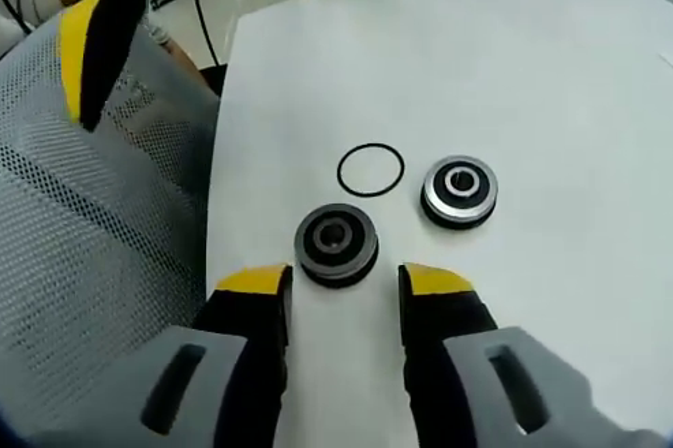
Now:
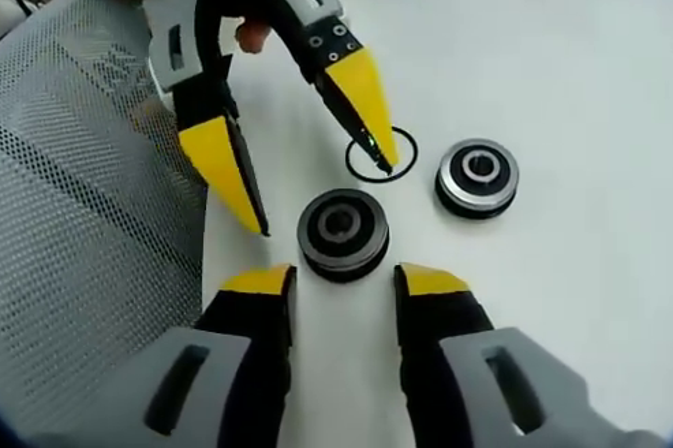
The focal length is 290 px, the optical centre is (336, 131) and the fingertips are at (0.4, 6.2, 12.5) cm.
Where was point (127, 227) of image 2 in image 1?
[133, 242]
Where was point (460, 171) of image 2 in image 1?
[443, 187]
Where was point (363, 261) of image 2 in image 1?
[355, 269]
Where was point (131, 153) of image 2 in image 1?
[132, 170]
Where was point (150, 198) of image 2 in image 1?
[154, 214]
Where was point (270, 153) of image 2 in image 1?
[265, 168]
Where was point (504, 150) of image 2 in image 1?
[484, 166]
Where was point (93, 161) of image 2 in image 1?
[98, 179]
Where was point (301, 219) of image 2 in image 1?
[297, 231]
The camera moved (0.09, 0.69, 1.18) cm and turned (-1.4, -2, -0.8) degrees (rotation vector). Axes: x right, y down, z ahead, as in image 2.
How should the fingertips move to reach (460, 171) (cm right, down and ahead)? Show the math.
Same point in image 1: (443, 187)
Lens distortion: small
Corrected for the turn = (443, 187) rotated by (1.4, 2, 0.8) degrees = (453, 182)
Disparity in y = 182 - 171 = 11 px
Pixels from centre = 182 - 131 = 51 px
Depth = (focal length * move down - pixels from centre * move ahead) / disparity = (290 * 0.69 - 51 * 1.18) / 11 = (200.1 - 60.18) / 11 = 139.92 / 11 = 12.7 cm
Right of the camera ≈ 5.9 cm
Down from the camera ≈ 1.9 cm
Offset = (right, down, depth) - fingertips = (5.9, 1.9, 12.7) - (0.4, 6.2, 12.5) = (5.5, -4.3, 0.2) cm
Is that point where the fingertips would close? no
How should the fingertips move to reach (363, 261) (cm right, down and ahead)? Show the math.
Same point in image 1: (355, 269)
Lens distortion: small
Corrected for the turn = (355, 269) rotated by (1.4, 2, 0.8) degrees = (363, 261)
Disparity in x = 363 - 363 = 0 px, too small to triangulate
Estimated depth ≈ 11.5 cm
Right of the camera ≈ 1.2 cm
Down from the camera ≈ 5.6 cm
Offset = (right, down, depth) - fingertips = (1.2, 5.6, 11.5) - (0.4, 6.2, 12.5) = (0.8, -0.6, -1.0) cm
Is that point where the fingertips would close? yes
